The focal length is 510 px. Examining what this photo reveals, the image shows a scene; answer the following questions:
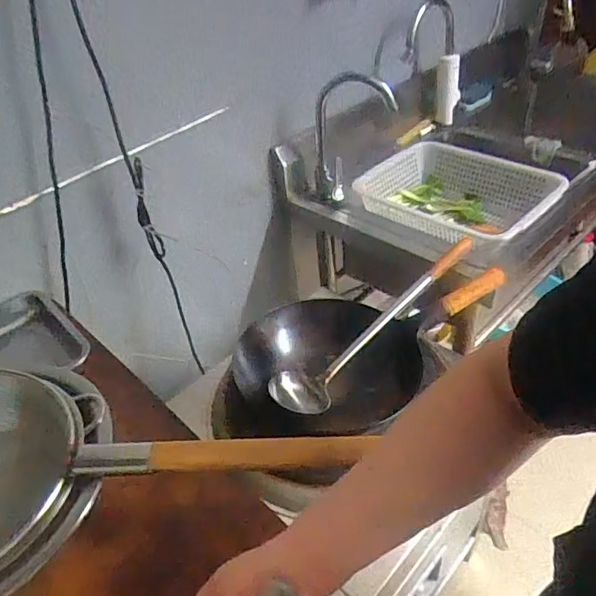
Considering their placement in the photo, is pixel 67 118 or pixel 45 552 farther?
pixel 67 118

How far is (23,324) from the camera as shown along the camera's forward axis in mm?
909

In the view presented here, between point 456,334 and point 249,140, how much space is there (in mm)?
619

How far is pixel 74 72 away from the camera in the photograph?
2.662ft

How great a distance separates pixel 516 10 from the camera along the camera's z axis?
152.2cm

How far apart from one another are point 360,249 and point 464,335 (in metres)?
0.334

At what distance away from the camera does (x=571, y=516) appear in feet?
4.020

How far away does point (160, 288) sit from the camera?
109.4 cm

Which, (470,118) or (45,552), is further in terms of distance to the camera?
(470,118)

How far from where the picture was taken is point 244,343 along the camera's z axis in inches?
34.24

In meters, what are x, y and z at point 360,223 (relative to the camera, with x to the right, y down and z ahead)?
(0.127, -0.153, 1.043)

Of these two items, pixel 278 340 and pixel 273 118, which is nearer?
pixel 278 340

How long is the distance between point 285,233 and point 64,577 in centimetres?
77.9

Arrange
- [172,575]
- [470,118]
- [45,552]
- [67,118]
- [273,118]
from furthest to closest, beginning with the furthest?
[470,118] → [273,118] → [67,118] → [172,575] → [45,552]

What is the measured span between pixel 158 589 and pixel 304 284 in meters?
0.822

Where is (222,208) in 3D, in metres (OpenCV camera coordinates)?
(-0.177, -0.210, 1.194)

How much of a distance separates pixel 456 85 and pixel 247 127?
0.639m

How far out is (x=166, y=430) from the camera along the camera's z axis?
2.338 feet

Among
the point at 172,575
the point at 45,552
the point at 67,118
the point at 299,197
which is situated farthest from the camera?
the point at 299,197

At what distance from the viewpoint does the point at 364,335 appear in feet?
2.958

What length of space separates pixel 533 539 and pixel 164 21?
133.4 cm

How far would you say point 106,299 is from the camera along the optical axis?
106.7cm

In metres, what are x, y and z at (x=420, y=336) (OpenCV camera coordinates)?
(0.216, 0.068, 0.899)
